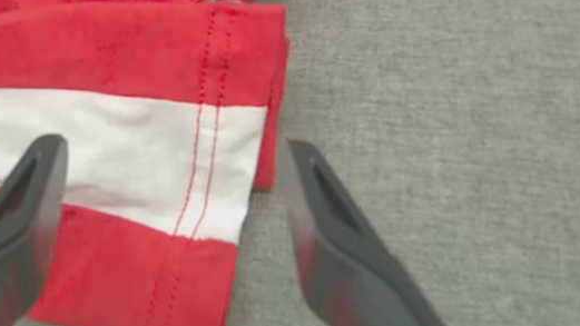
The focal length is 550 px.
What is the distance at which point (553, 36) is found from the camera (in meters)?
0.188

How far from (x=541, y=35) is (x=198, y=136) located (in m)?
0.118

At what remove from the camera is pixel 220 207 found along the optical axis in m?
0.140

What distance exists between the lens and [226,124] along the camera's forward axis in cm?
13.9

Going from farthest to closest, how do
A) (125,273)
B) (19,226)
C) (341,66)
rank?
1. (341,66)
2. (125,273)
3. (19,226)

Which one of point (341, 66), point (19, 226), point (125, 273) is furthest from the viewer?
point (341, 66)

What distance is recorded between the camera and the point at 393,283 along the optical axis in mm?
80

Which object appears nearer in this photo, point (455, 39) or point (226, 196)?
point (226, 196)

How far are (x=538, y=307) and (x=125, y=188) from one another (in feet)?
0.334

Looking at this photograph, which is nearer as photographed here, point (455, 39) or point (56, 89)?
point (56, 89)

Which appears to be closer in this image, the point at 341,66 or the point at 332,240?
the point at 332,240

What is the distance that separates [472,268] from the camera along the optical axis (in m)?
0.146

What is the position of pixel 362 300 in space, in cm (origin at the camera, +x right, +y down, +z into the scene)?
(0.9, 1.8, 7.8)

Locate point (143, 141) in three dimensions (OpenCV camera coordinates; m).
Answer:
(-0.038, -0.005, 0.138)

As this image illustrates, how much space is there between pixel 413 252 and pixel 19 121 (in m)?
0.110

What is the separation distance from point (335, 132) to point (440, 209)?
36 millimetres

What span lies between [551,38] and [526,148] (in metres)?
0.046

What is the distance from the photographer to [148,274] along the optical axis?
0.429ft

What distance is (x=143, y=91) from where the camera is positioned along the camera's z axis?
13.9 cm

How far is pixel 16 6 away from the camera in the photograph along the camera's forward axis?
0.492 ft

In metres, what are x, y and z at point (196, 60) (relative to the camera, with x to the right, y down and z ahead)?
(-0.024, -0.027, 0.139)

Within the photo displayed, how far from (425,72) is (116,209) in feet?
0.344

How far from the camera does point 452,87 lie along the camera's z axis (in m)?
0.177
